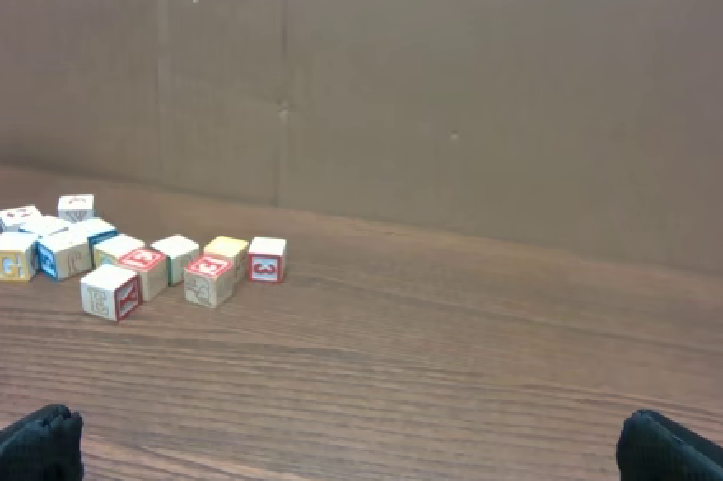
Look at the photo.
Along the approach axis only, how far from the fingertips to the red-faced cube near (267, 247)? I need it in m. About 0.357 meters.
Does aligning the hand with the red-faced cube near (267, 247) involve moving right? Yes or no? No.
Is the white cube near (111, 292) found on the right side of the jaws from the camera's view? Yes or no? No.
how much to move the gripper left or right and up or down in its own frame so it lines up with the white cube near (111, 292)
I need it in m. 0.188 meters left / 0.127 meters down.
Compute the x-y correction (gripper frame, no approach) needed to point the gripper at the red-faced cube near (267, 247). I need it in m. 0.088 meters left / 0.133 meters down.
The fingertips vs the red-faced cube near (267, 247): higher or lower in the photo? Lower.
